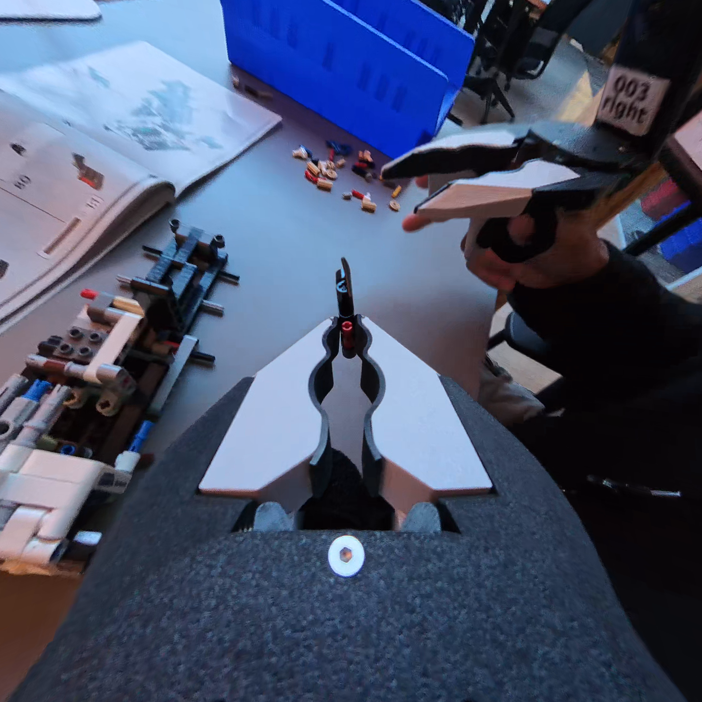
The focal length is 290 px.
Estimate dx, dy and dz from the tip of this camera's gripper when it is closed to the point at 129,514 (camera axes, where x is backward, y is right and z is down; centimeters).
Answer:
(9.4, -4.5, 4.7)

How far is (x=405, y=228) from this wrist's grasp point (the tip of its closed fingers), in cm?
17.1

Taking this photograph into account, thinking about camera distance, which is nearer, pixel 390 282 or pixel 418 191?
pixel 390 282

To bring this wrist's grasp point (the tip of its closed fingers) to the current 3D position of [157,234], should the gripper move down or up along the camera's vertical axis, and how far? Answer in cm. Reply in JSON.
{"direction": "up", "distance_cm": 7.8}

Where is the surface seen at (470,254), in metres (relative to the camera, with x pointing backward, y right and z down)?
(-0.210, 0.085, -0.069)

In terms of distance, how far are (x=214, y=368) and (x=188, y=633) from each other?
17.6cm

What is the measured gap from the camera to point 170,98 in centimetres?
30.9

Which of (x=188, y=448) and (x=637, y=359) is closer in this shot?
(x=188, y=448)

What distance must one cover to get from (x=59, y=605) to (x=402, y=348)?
19.0cm

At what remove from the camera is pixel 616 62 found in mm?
183

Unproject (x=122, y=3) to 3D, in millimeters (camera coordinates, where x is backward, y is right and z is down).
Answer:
(-368, -286, -434)

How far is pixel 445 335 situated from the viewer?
0.925 feet

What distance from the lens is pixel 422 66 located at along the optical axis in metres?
0.308

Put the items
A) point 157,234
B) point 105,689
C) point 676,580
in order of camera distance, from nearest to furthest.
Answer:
point 105,689 → point 676,580 → point 157,234

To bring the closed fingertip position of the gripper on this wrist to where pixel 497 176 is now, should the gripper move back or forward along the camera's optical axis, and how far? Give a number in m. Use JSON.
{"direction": "forward", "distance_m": 0.019}

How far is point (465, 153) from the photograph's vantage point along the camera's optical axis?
8.00 inches

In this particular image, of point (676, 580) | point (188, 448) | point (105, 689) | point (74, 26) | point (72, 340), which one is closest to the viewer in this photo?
point (105, 689)

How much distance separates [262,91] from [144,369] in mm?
389

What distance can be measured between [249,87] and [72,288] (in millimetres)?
333

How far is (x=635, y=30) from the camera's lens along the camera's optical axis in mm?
167

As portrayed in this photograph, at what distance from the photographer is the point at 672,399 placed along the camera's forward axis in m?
0.238

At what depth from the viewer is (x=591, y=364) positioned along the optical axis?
1.033 feet

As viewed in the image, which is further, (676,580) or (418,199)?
(418,199)

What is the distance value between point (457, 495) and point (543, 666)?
0.027 m

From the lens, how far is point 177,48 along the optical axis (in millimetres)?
361

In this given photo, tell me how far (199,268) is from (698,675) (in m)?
0.378

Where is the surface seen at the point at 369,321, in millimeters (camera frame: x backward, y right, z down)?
(-129, 8, -13)
